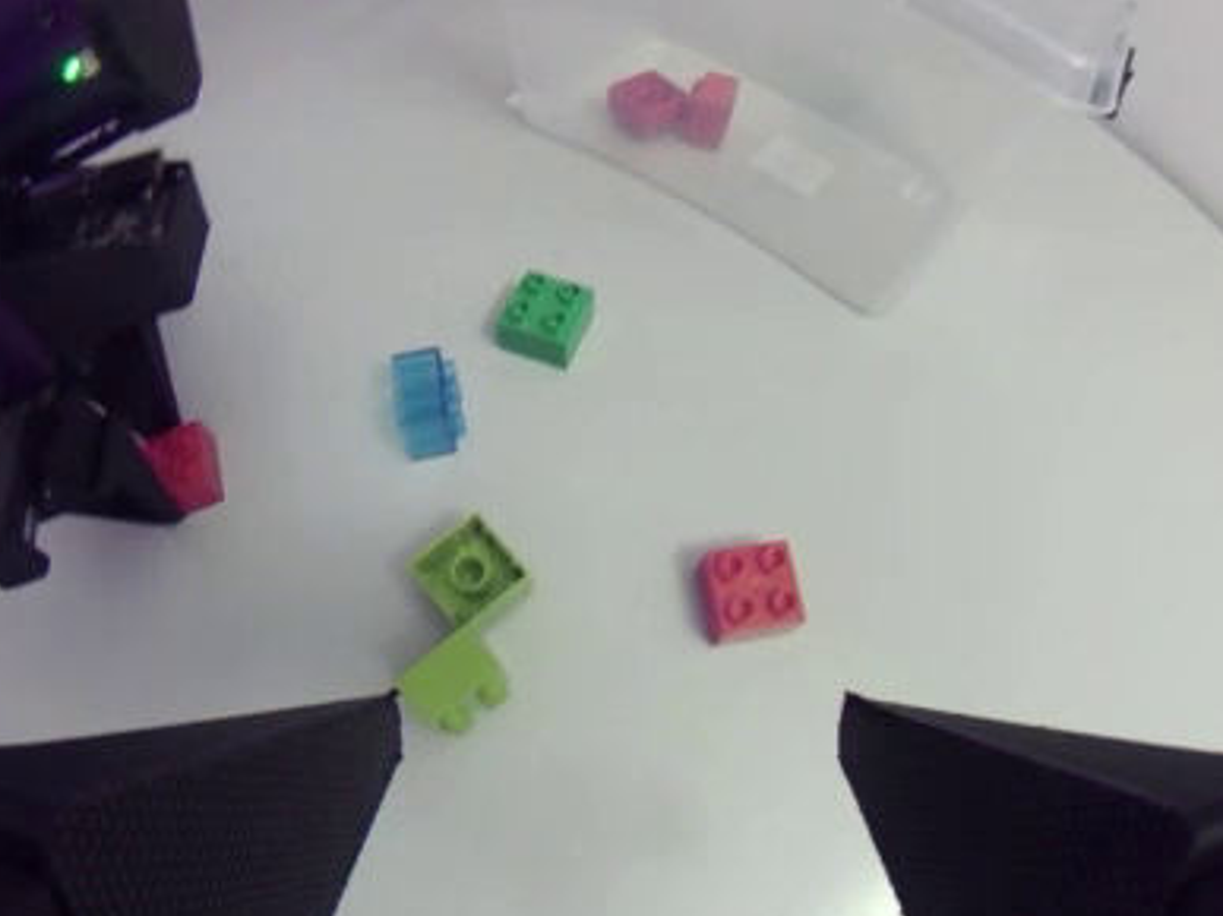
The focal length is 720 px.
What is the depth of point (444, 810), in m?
0.236
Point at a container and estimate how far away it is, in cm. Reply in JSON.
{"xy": [899, 93], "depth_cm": 20.7}
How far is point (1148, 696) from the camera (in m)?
0.266
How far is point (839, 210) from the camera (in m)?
0.278
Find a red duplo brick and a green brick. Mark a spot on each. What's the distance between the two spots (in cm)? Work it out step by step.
Red duplo brick: at (753, 598), depth ≈ 25.2 cm
Green brick: at (548, 311), depth ≈ 28.6 cm
Difference across the image ≈ 13.8 cm
Depth difference = 28.6 − 25.2 = 3.4 cm
Distance = √(difference across the image² + depth difference²) = √(13.8² + 3.4²) = 14.2 cm
